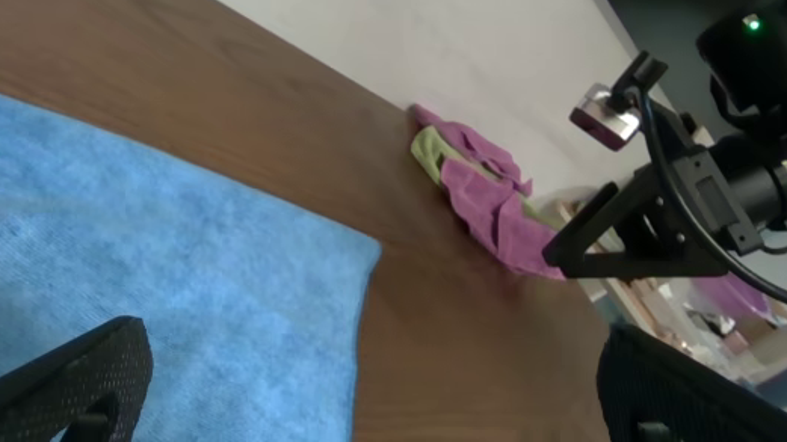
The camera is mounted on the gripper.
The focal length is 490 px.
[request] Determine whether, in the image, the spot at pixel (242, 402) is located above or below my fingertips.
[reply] below
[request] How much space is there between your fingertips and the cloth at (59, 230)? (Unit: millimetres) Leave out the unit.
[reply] 218
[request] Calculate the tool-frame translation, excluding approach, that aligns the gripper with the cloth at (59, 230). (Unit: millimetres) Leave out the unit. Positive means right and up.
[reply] -157, -64
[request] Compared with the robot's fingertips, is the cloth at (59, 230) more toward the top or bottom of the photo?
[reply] top
